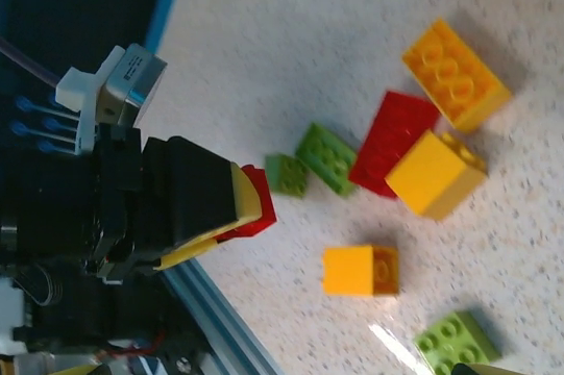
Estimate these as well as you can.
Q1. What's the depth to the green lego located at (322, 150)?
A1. Approx. 31.2 centimetres

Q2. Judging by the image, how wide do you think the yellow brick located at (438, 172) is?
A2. Approx. 4.4 centimetres

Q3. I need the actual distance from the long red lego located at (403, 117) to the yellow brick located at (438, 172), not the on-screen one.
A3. Approx. 5.0 centimetres

